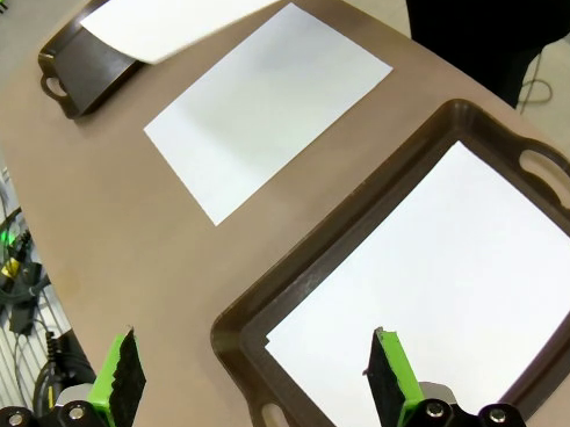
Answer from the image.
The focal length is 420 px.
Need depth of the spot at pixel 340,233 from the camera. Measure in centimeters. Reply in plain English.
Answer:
The depth of the spot at pixel 340,233 is 44 cm.
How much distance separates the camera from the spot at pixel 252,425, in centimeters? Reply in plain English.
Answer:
The spot at pixel 252,425 has a depth from the camera of 40 cm.
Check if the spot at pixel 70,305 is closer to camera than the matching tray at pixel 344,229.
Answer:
No
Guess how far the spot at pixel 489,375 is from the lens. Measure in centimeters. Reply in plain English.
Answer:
The spot at pixel 489,375 sits 35 cm from the camera.
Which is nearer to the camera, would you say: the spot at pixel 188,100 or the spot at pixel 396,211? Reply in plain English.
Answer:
The nearer to the camera, of the spot at pixel 188,100 and the spot at pixel 396,211, is the spot at pixel 396,211.
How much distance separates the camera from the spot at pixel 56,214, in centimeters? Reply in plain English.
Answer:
Along the camera's viewing axis, the spot at pixel 56,214 is 58 cm out.
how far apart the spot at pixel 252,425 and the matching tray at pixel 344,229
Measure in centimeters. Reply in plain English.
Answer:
The 3D distance between the spot at pixel 252,425 and the matching tray at pixel 344,229 comes to 23 cm.
